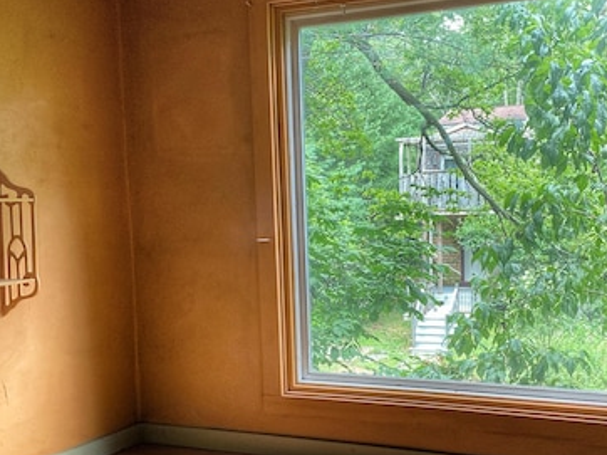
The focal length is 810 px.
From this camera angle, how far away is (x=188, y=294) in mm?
4090

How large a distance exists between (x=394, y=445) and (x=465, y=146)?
137 cm

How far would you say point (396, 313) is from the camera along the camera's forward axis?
12.1ft

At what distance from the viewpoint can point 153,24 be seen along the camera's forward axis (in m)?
4.11

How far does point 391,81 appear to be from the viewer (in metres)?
3.65

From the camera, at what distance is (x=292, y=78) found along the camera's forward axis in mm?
3846

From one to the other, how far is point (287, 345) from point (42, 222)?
1.26 meters

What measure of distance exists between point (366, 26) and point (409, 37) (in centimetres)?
22

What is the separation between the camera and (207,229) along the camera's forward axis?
4022 millimetres

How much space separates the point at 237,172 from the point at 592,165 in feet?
5.40

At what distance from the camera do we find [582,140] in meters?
3.25

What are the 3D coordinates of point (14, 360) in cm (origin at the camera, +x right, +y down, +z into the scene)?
(-127, 59, 359)

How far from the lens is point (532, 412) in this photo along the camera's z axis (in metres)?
3.29

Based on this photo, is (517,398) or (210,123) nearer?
(517,398)

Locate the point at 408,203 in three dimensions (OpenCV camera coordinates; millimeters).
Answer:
(478, -106, 3652)

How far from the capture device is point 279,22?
3.83 m

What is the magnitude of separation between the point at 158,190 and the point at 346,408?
146cm

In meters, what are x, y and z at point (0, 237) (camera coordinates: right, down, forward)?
(-1.30, 0.05, 3.53)

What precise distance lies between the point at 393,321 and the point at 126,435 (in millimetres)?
1531

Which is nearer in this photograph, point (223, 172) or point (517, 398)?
point (517, 398)
